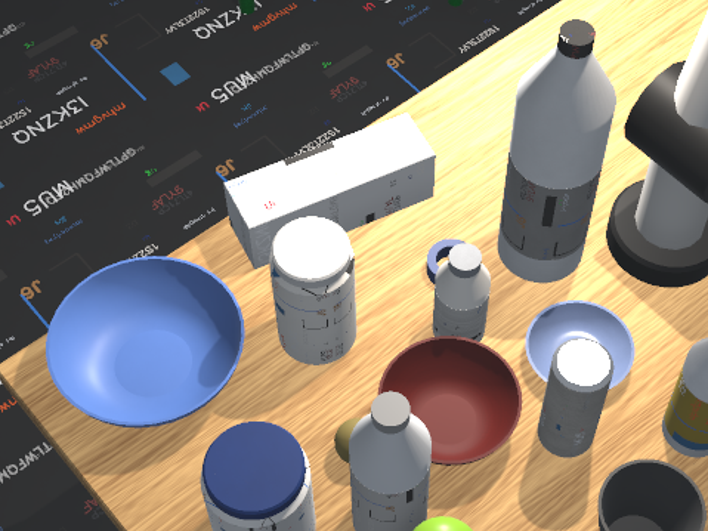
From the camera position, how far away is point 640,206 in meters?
1.278

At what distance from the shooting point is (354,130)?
2.220 meters

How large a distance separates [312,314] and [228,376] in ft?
0.320

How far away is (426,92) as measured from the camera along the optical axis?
1.449 metres

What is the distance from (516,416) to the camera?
117.0 cm

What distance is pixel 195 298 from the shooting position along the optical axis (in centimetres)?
127.6

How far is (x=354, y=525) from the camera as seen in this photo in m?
1.159

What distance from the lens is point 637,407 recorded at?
4.013ft

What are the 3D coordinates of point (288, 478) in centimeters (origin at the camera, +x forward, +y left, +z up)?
(104.9, 5.2, -17.1)

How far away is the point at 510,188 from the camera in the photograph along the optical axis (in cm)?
122.2

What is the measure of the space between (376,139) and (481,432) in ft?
1.046

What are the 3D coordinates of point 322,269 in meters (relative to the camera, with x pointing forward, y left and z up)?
(1.139, 0.027, -0.004)

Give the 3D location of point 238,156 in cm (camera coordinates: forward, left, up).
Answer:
(219.4, 19.2, 18.3)

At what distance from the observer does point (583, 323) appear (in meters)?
1.267
